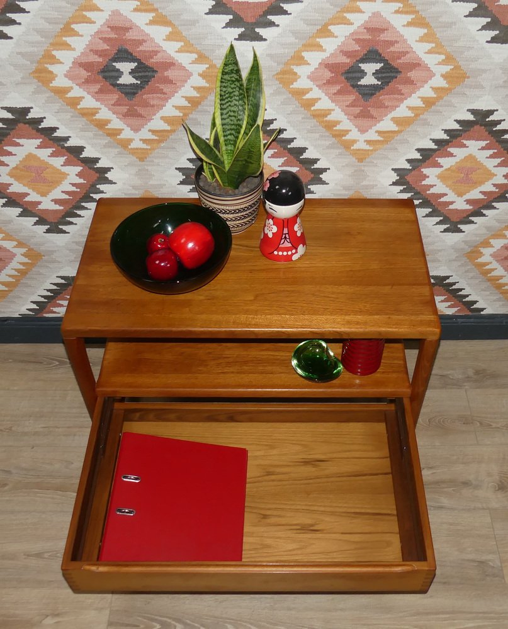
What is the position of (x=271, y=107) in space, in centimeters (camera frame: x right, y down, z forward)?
(4, -49, 152)

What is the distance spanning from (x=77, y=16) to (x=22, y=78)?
0.69 feet

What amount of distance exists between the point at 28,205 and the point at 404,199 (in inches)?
40.0

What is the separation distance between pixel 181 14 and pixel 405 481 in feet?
3.82

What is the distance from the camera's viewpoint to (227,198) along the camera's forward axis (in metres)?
1.45

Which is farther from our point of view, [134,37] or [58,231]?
[58,231]

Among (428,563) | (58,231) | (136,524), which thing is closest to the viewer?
(428,563)

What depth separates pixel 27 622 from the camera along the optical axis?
1.54m

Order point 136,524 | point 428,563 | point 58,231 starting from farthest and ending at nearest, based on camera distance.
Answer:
point 58,231
point 136,524
point 428,563

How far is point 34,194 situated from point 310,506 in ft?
3.57

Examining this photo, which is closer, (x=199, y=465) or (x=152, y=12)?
(x=152, y=12)

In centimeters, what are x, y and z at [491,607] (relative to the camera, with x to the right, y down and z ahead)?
(58, 71, 155)

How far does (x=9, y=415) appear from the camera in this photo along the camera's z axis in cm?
194

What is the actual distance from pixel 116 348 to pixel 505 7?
3.89 feet

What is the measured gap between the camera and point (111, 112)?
1.52 m

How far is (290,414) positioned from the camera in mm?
1731

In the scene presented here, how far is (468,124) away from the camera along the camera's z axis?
155 cm

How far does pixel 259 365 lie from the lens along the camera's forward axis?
160 centimetres

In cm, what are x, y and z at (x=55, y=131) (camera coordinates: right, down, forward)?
(-49, -45, 157)

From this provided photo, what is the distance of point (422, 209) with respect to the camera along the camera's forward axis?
1.75 metres

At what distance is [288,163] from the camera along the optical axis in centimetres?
164

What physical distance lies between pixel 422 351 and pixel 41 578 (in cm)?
110

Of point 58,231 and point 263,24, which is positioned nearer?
point 263,24
